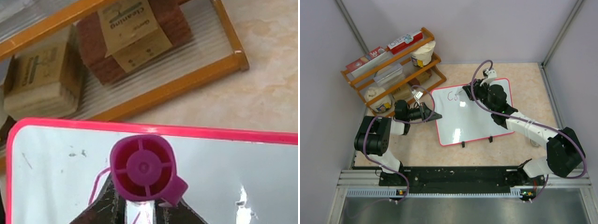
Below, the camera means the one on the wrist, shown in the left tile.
the marker at pixel (141, 169) grasp width	18 millimetres
